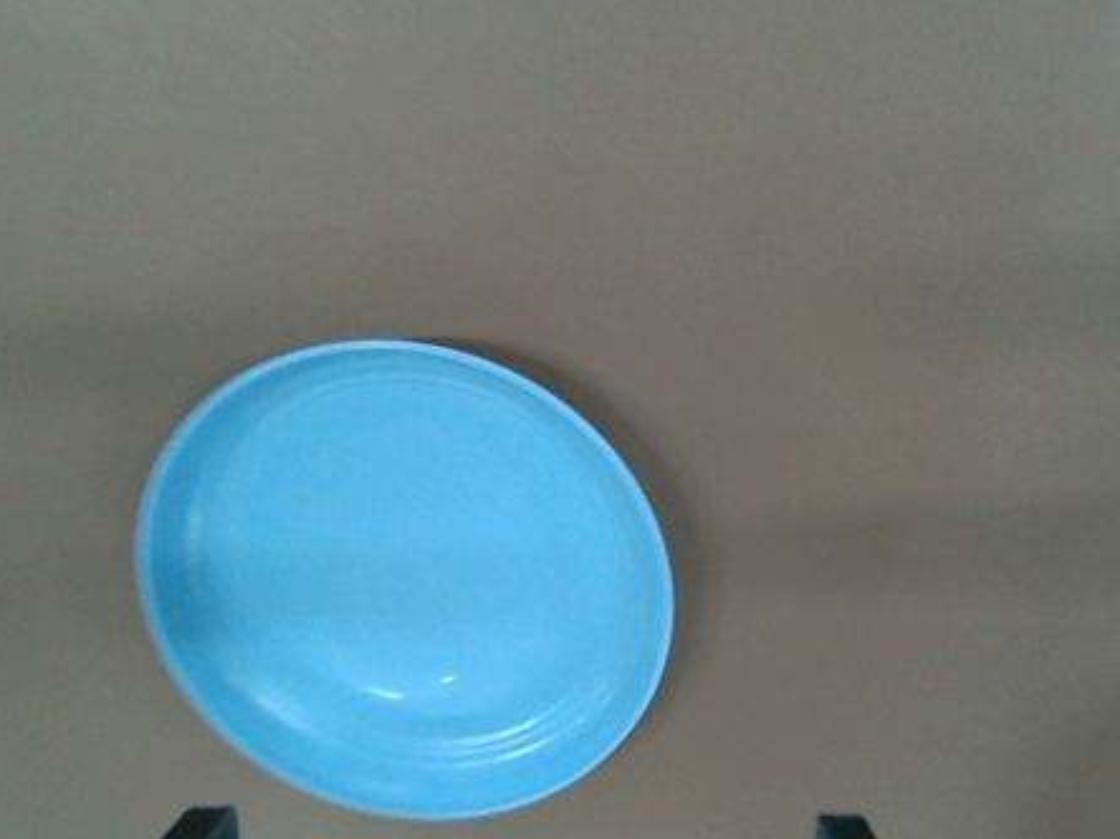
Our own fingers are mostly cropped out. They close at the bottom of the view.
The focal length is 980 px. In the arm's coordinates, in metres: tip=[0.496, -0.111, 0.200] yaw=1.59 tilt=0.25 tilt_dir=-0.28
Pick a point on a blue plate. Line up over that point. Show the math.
Blue plate: pixel (405, 579)
Going straight down, the gripper lands at: (604, 460)
Gap right in the picture ≈ -0.078 m
Gap up in the picture ≈ -0.054 m
Picture right, in the arm's axes = (cos(yaw), sin(yaw)) = (cos(1.59), sin(1.59)) = (-0.019, 1.000)
Picture up, in the arm's axes = (-sin(yaw), cos(yaw)) = (-1.000, -0.019)
Move = gap right × picture right + gap up × picture up = -0.078 × (-0.019, 1.000) + (-0.054) × (-1.000, -0.019) = (0.055, -0.077) m
Goal = tip + move = (0.496, -0.111) + (0.055, -0.077) = (0.551, -0.188) m
Length of the move = √(0.055² + (-0.077)²) = 0.095 m
Lined up before moving (within 0.02 m)? 0.095 ≥ 0.02, so no
